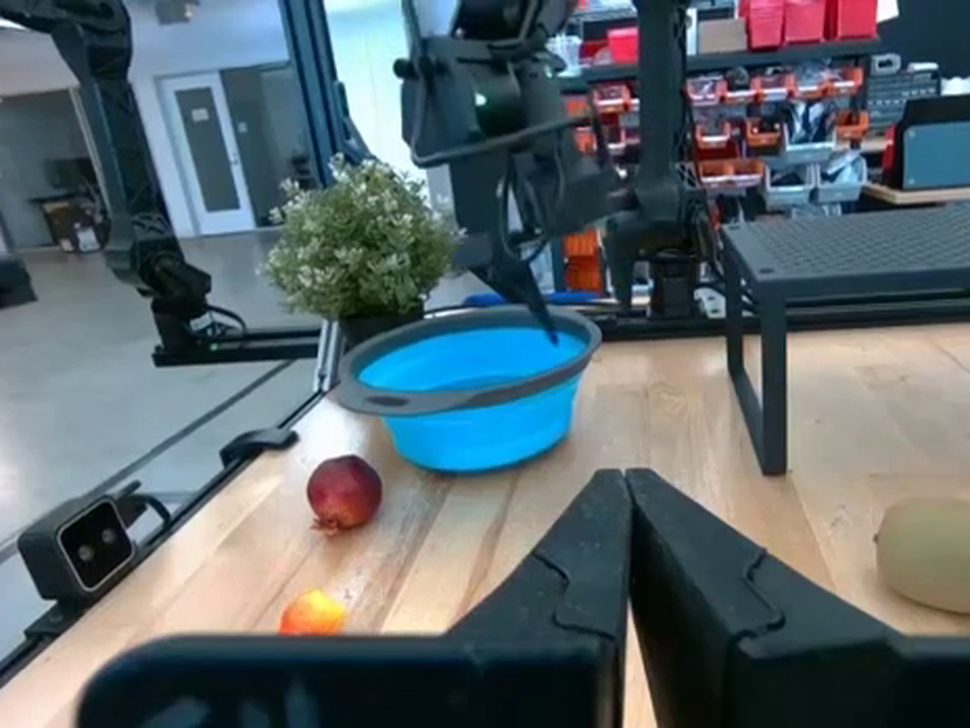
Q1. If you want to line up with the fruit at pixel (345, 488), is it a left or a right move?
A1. left

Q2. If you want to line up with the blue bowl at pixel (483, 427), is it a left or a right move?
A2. left

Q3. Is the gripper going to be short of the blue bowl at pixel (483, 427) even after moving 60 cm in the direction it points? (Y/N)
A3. N

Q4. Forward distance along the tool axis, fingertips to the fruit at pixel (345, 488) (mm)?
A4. 284 mm

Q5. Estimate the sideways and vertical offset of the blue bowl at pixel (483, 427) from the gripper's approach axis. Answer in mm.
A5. left 59 mm / down 134 mm

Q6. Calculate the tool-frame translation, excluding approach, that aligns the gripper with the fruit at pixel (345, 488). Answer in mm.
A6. left 145 mm / down 161 mm

